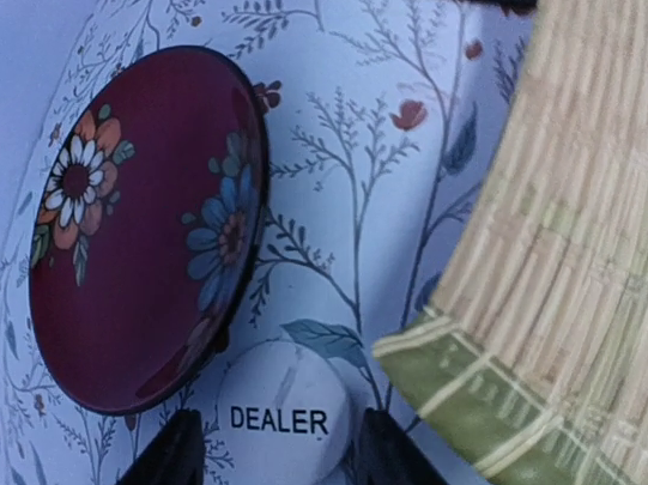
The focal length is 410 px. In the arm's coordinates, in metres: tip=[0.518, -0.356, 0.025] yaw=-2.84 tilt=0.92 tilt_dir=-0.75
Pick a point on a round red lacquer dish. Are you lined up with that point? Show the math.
Round red lacquer dish: at (149, 220)
Where the gripper would land if lowered vertically: (319, 417)
Error right in the image: about -0.071 m
Error up in the image: about 0.071 m
Image right, in the arm's axes = (cos(yaw), sin(yaw)) = (cos(-2.84), sin(-2.84)) = (-0.955, -0.297)
Image up, in the arm's axes = (-sin(yaw), cos(yaw)) = (0.297, -0.955)
Move = error right * image right + error up * image up = -0.071 * (-0.955, -0.297) + 0.071 * (0.297, -0.955) = (0.089, -0.047) m
New position = tip + move = (0.518, -0.356) + (0.089, -0.047) = (0.607, -0.403) m
Distance to move = sqrt(0.089^2 + (-0.047)^2) = 0.101 m
Lined up (within 0.02 m)? 0.101 >= 0.02, so no
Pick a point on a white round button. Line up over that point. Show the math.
White round button: at (282, 401)
Where the gripper would land if lowered vertically: (319, 417)
Error right in the image: about -0.012 m
Error up in the image: about 0.005 m
Image right, in the arm's axes = (cos(yaw), sin(yaw)) = (cos(-2.84), sin(-2.84)) = (-0.955, -0.297)
Image up, in the arm's axes = (-sin(yaw), cos(yaw)) = (0.297, -0.955)
Move = error right * image right + error up * image up = -0.012 * (-0.955, -0.297) + 0.005 * (0.297, -0.955) = (0.013, -0.001) m
New position = tip + move = (0.518, -0.356) + (0.013, -0.001) = (0.531, -0.357) m
Distance to move = sqrt(0.013^2 + (-0.001)^2) = 0.013 m
Already lined up (within 0.02 m)? 0.013 < 0.02, so yes
